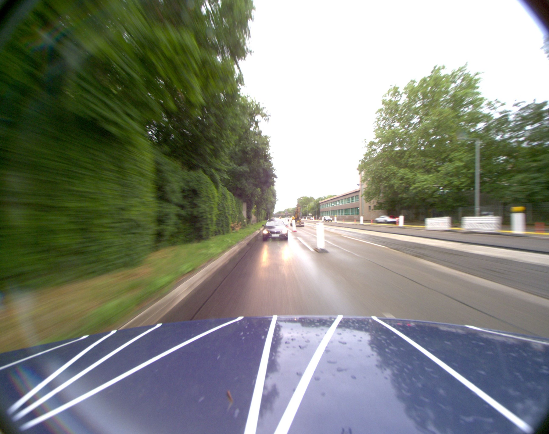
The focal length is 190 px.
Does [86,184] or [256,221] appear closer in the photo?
[86,184]

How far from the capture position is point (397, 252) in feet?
28.2

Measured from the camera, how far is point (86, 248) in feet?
14.1

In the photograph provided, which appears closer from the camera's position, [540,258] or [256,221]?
[540,258]

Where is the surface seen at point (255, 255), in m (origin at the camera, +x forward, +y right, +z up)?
(8.60, -0.88, -1.64)

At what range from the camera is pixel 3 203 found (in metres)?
3.33

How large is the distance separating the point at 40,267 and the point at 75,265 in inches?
19.6

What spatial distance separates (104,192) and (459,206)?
3936 centimetres

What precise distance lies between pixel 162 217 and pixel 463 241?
48.3 feet

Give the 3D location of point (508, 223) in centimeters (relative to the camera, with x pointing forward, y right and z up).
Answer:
(2337, 2824, -49)

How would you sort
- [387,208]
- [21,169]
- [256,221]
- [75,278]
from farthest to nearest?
[256,221], [387,208], [75,278], [21,169]

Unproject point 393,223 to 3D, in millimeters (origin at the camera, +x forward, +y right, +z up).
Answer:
(29341, 17964, -720)

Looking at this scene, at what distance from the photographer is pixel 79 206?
4.18 m

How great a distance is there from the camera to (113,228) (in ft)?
15.7

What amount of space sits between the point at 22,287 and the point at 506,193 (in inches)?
1351

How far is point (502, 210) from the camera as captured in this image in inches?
981

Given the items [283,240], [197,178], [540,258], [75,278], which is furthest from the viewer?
[283,240]

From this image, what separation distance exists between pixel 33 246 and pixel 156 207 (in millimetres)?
4360

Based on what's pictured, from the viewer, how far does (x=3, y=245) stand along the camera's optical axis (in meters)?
3.30

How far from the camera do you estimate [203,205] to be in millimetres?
11518

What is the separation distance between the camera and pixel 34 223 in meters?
3.62

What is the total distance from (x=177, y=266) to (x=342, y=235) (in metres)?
12.9

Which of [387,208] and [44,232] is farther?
[387,208]
